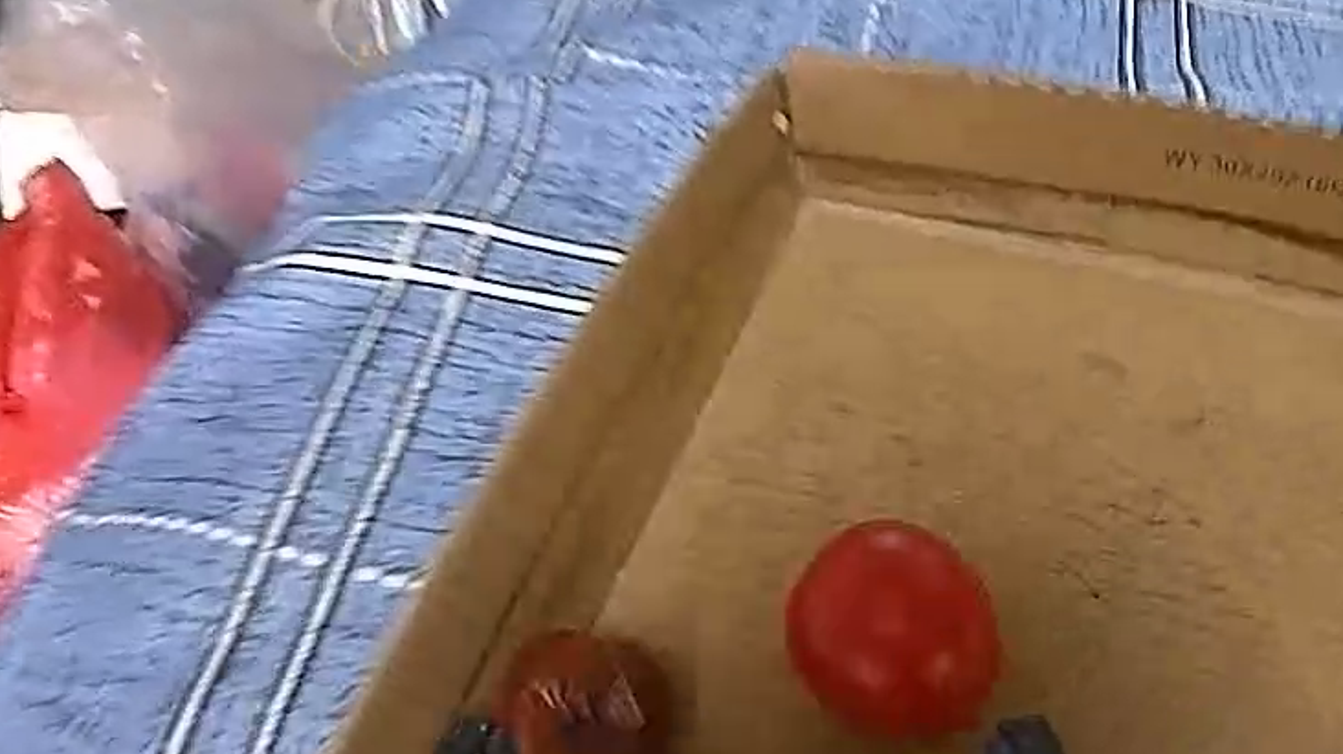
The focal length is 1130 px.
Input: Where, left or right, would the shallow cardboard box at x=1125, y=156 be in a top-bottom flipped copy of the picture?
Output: right
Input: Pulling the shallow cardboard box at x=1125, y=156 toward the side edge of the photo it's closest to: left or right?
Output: right
